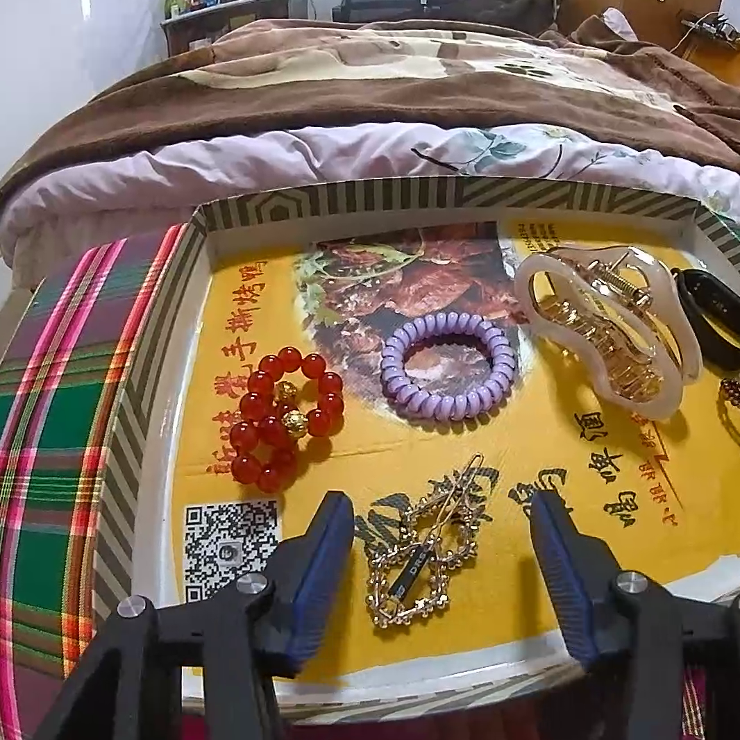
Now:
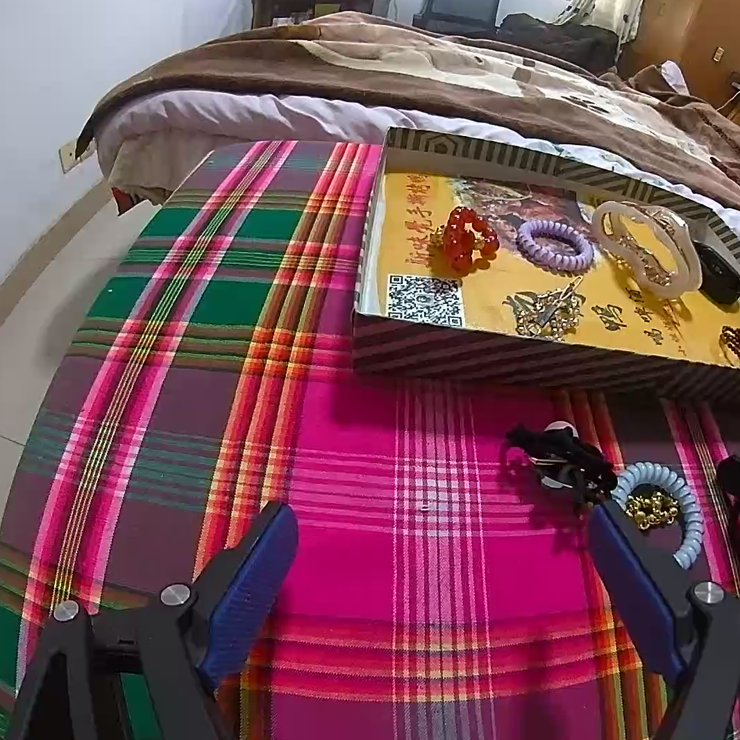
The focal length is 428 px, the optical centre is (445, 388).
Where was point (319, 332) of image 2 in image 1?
hidden
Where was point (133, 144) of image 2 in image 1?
[26, 239]
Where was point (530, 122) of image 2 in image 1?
[451, 107]
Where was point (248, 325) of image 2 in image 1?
[52, 609]
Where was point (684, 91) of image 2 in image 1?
[632, 37]
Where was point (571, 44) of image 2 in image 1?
[504, 7]
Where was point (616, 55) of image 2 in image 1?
[553, 11]
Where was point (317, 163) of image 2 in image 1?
[136, 278]
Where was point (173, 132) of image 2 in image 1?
[58, 219]
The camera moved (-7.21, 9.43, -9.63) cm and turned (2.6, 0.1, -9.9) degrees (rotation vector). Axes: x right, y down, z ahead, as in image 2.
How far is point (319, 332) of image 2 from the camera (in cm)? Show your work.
In image 1: hidden, so can't triangulate
Depth ≈ 19.5 cm
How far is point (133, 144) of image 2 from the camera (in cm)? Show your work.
In image 1: (26, 239)
Lens distortion: too large to triangulate
Depth ≈ 47.6 cm
